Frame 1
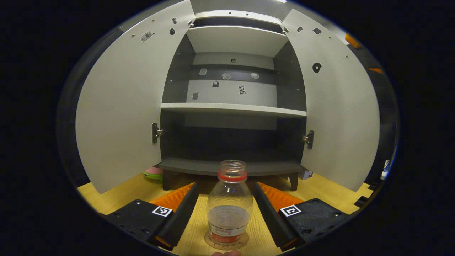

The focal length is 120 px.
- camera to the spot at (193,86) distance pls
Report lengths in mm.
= 551
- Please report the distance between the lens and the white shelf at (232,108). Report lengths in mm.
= 291
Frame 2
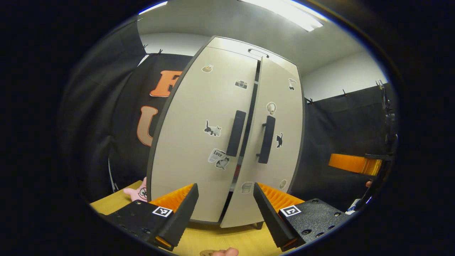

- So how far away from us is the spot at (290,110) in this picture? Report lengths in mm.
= 389
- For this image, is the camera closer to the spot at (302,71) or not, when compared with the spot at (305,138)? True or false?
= false
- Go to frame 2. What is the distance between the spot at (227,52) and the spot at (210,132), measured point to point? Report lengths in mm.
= 429
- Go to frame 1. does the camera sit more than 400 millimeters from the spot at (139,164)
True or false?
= false
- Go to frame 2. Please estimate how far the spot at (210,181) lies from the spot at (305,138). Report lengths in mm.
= 1192
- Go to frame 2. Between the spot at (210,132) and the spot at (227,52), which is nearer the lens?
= spot at (210,132)
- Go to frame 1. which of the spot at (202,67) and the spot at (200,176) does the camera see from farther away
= spot at (202,67)
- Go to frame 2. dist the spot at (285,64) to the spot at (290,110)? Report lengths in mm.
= 369
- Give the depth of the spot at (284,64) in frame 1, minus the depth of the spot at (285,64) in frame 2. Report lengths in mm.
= -67
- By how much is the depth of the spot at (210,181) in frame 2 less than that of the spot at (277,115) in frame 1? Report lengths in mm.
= 65
